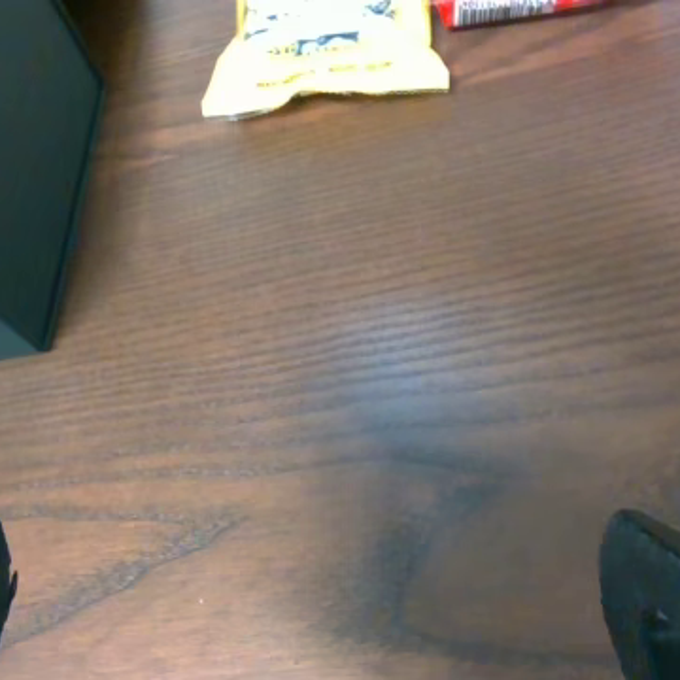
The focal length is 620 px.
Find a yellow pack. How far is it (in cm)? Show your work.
Location: (314, 46)
Edge pixels: (220, 58), (439, 58)
Size in the image = 439 - 220 = 219 px
Real size ≈ 10.1 cm
Depth = focal length * real size / size in the image = 620 * 10.1 / 219 = 28.6 cm
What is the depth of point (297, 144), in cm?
28.1
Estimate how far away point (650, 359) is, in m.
0.191
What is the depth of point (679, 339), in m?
0.192
